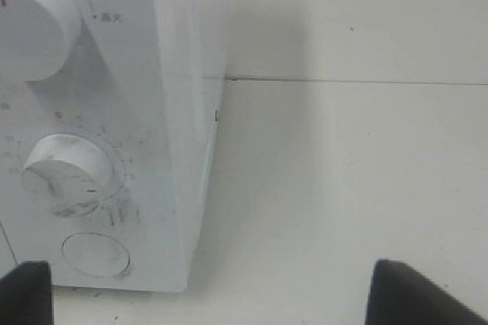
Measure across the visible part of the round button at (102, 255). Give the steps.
Physical span ≈ 3.6 cm
Edge pixels: (62, 255), (128, 255)
Span in the image = 128 − 62 = 66 px
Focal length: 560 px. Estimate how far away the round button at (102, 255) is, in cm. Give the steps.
Depth = focal length × physical span ÷ span in the image = 560 × 3.6 ÷ 66 = 30.5 cm
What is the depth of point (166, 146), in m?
0.241
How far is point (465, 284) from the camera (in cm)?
33.0
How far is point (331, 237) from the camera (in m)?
0.361
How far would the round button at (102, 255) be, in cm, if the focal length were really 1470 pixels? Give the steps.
Depth = focal length × physical span ÷ span in the image = 1470 × 3.6 ÷ 66 = 80.2 cm
